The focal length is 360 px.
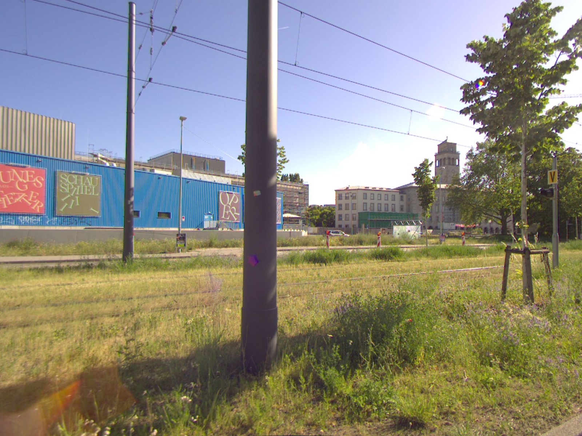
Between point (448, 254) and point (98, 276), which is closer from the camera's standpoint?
point (98, 276)

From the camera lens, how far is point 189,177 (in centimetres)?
5026

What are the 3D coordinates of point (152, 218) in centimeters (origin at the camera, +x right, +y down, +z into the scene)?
(-1743, 14, 4569)

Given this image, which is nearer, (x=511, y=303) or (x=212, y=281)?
(x=511, y=303)

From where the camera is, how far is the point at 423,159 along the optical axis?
22.8 meters

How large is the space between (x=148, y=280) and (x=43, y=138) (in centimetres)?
5600

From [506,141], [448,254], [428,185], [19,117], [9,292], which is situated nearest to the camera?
[506,141]

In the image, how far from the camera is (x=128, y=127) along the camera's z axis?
13.8 m

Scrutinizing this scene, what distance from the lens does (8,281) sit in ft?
30.7

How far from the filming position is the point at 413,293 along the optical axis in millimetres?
6553

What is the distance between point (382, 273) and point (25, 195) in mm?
36685

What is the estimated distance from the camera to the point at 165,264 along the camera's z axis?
44.1 ft

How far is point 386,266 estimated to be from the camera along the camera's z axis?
45.8ft

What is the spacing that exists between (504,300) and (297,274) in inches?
244

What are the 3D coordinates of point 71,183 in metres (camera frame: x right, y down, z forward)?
(-22.95, -3.45, 38.06)

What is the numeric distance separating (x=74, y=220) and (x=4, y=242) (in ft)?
52.5

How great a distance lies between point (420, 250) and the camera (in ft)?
66.6

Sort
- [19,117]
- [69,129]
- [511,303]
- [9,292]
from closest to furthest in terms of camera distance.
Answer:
[511,303] < [9,292] < [19,117] < [69,129]

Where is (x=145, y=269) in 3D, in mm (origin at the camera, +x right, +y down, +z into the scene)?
(-4804, 1634, 11934)

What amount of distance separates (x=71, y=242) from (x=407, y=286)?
25275mm

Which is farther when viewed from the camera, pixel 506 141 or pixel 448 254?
pixel 448 254

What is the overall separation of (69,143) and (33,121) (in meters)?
5.18

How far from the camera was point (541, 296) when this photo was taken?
6.32 m
